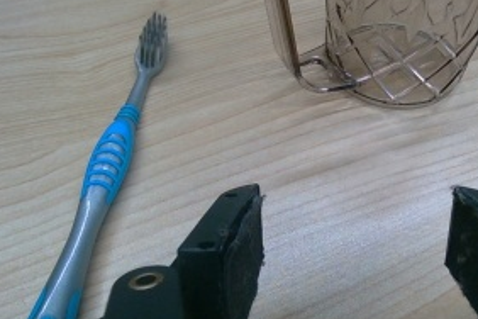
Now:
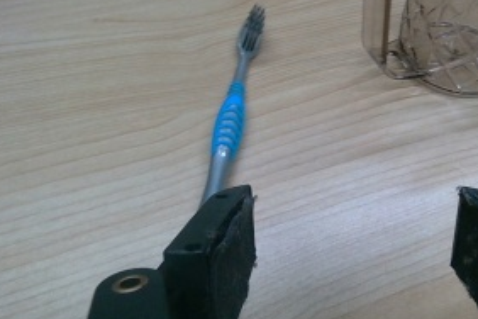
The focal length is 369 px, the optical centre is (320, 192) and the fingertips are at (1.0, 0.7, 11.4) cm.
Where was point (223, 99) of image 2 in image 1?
[106, 127]
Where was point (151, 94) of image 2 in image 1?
[27, 123]
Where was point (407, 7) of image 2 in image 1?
[328, 10]
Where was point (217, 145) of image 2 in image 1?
[88, 186]
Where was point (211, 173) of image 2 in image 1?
[76, 223]
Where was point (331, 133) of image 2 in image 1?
[240, 160]
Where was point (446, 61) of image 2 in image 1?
[375, 69]
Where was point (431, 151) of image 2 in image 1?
[359, 177]
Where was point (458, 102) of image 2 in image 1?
[395, 115]
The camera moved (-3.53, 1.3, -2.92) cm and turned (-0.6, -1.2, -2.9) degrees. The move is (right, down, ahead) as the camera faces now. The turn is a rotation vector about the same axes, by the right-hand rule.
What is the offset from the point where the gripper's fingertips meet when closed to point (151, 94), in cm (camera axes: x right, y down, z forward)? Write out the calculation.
Match in image 1: (27, 123)
Lens distortion: small
Without the rotation = (27, 123) rotated by (0.6, 1.2, 2.9) degrees = (43, 106)
Parallax in x = 43 - 151 = -108 px
Pixels from centre = 43 - 320 = -277 px
Depth = (focal length * move right - pixels from centre * move ahead) / parallax = (369 * (-3.53) - (-277) * (-2.92)) / (-108) = (-1302.57 - 808.84) / (-108) = -2111.41 / (-108) = 19.6 cm
Right of the camera = (x - centre x) * depth / focal length = (151 - 320) * 19.6 / 369 = -9.0 cm
Down from the camera = (y - centre y) * depth / focal length = (94 - 192) * 19.6 / 369 = -5.2 cm
Offset = (right, down, depth) - fingertips = (-9.0, -5.2, 19.6) - (1.0, 0.7, 11.4) = (-10.0, -5.9, 8.2) cm
Would closing now pinch that exact spot? no
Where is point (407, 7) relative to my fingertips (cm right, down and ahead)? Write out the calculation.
Match in image 1: (328, 10)
Lens distortion: small
Without the rotation = (328, 10) rotated by (0.6, 1.2, 2.9) degrees = (345, 6)
Parallax in x = 345 - 407 = -62 px
Pixels from centre = 345 - 320 = 25 px
Depth = (focal length * move right - pixels from centre * move ahead) / parallax = (369 * (-3.53) - 25 * (-2.92)) / (-62) = (-1302.57 - (-73)) / (-62) = -1229.57 / (-62) = 19.8 cm
Right of the camera = (x - centre x) * depth / focal length = (407 - 320) * 19.8 / 369 = 4.7 cm
Down from the camera = (y - centre y) * depth / focal length = (7 - 192) * 19.8 / 369 = -9.9 cm
Offset = (right, down, depth) - fingertips = (4.7, -9.9, 19.8) - (1.0, 0.7, 11.4) = (3.7, -10.6, 8.4) cm
Would closing now pinch that exact spot? no
